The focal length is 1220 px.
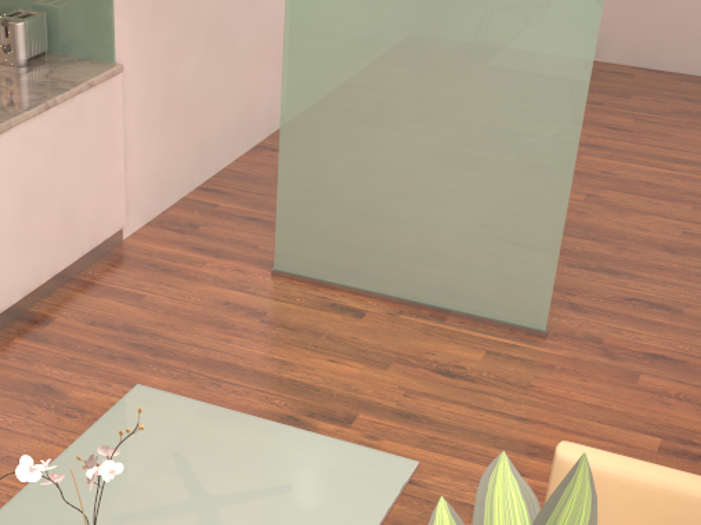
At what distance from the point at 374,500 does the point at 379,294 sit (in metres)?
2.41

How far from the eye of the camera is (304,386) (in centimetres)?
494

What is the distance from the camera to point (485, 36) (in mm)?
5071

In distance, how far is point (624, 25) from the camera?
9.34 m

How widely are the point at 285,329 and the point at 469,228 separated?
2.98ft

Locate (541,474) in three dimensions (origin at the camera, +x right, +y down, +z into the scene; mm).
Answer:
(698, 779, 4485)

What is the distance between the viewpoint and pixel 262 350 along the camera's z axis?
204 inches

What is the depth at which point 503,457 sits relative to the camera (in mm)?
1102

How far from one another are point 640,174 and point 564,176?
2.36 m

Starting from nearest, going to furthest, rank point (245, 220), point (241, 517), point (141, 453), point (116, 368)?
point (241, 517) → point (141, 453) → point (116, 368) → point (245, 220)

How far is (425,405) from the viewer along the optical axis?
487 cm

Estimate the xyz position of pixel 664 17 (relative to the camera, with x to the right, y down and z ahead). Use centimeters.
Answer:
(223, -173, 922)

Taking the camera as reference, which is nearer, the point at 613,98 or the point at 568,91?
the point at 568,91

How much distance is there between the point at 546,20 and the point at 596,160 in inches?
106

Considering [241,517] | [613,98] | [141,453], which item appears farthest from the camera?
[613,98]

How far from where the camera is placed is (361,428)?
468 centimetres

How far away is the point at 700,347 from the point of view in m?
5.47

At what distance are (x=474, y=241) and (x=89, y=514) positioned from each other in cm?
268

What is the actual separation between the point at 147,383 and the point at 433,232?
1.46 m

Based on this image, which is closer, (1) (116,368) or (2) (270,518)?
(2) (270,518)

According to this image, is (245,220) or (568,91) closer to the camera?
(568,91)

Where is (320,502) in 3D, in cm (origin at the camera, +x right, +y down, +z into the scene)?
(-8, 65, 330)

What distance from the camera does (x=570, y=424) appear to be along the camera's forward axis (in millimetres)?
4813
